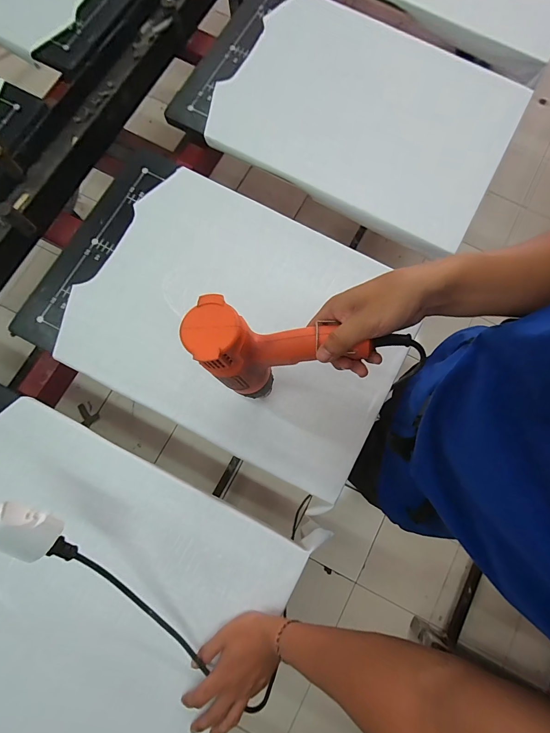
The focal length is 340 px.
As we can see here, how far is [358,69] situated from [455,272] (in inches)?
26.67

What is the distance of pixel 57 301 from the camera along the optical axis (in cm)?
60.3

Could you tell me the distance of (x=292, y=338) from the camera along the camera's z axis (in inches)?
13.47

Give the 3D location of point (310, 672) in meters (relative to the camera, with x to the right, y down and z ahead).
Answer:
(0.041, 0.347, 0.348)

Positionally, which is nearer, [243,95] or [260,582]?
[260,582]

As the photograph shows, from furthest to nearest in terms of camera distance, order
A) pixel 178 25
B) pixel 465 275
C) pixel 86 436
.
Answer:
pixel 178 25 → pixel 86 436 → pixel 465 275

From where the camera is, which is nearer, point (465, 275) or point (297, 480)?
point (465, 275)

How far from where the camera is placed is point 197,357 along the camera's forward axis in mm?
321

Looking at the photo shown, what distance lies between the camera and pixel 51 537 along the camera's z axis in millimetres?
337

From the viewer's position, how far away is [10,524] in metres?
0.314

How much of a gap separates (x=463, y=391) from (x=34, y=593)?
2.058 ft

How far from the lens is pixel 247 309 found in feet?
1.994

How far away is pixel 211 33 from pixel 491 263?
83.3cm

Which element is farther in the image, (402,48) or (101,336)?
(402,48)

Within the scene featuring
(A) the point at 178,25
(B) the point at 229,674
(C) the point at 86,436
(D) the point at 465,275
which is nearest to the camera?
(D) the point at 465,275

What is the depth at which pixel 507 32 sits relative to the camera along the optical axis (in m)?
1.138

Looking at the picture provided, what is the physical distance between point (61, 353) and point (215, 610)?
46.1cm

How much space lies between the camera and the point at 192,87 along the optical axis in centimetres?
72.7

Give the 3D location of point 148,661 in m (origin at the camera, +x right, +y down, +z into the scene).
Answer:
(-0.174, 0.414, 0.450)

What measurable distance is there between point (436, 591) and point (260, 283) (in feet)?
4.543

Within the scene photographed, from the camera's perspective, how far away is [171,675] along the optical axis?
446 millimetres

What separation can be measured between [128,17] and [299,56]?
33.3 centimetres

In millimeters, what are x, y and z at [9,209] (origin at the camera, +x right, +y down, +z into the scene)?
(-412, -240, 589)
